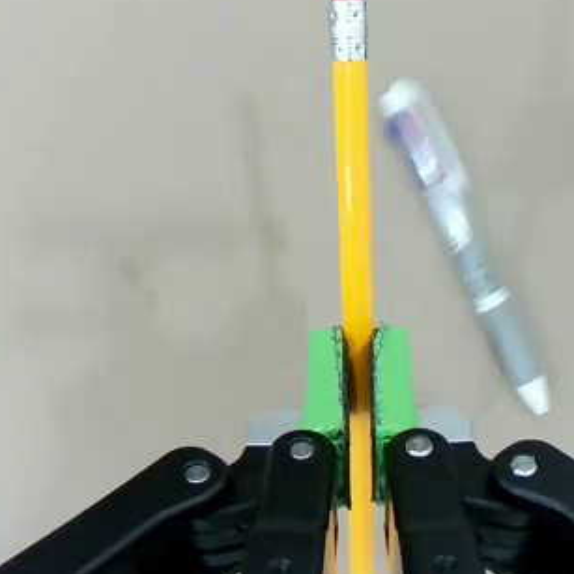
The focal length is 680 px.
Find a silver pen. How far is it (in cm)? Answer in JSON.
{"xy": [416, 129], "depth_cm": 25.8}
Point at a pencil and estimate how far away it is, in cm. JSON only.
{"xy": [358, 316], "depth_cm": 14.1}
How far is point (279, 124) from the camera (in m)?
0.26
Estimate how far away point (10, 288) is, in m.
0.25
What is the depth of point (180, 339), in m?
0.25
